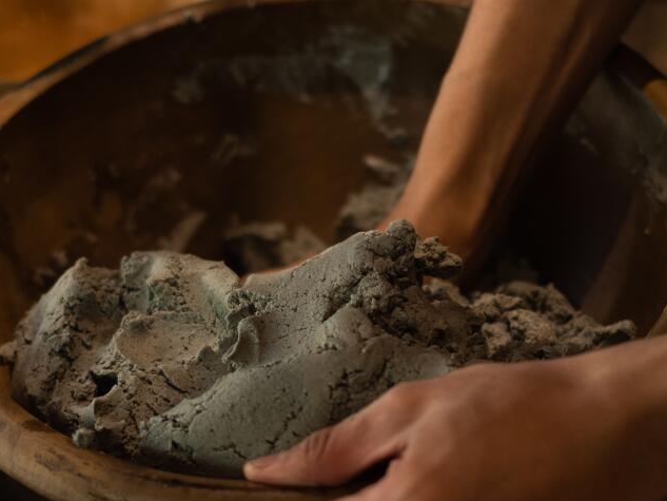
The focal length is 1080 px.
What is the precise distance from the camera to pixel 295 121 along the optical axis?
106 cm

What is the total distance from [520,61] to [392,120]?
8.5 inches

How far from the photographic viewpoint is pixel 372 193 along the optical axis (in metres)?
1.05

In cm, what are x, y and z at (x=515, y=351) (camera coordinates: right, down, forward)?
(12, 7, 73)

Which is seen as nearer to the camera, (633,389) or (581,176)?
(633,389)

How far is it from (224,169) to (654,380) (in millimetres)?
582

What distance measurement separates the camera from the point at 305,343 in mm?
672

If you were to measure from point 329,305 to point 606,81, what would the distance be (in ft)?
1.22

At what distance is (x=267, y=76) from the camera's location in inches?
40.9

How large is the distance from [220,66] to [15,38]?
440 mm

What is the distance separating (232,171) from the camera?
3.48 ft

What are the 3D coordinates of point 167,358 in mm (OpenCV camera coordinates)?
(-113, 73, 731)

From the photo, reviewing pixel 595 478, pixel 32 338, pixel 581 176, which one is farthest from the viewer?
pixel 581 176

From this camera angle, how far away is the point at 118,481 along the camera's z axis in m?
0.61

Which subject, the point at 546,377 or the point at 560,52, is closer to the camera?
the point at 546,377

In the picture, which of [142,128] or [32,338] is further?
[142,128]

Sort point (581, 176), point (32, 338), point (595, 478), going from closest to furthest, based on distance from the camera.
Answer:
point (595, 478) → point (32, 338) → point (581, 176)

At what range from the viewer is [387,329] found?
683 mm

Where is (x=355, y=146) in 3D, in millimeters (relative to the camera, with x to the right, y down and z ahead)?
(22, -103, 1072)

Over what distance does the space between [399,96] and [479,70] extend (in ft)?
0.59

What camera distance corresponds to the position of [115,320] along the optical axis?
791mm

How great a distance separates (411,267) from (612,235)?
0.28 metres

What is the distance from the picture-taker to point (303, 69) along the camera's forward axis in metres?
1.04
